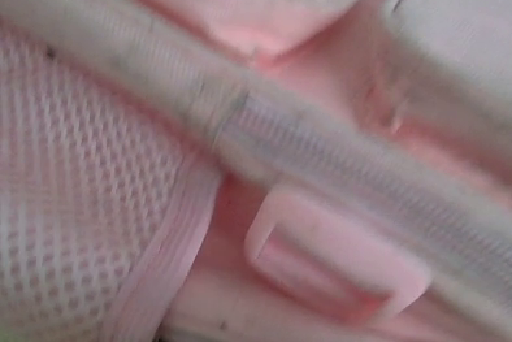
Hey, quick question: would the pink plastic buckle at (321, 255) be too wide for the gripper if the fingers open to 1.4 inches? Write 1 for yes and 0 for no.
0
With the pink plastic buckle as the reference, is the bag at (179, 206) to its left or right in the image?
Left
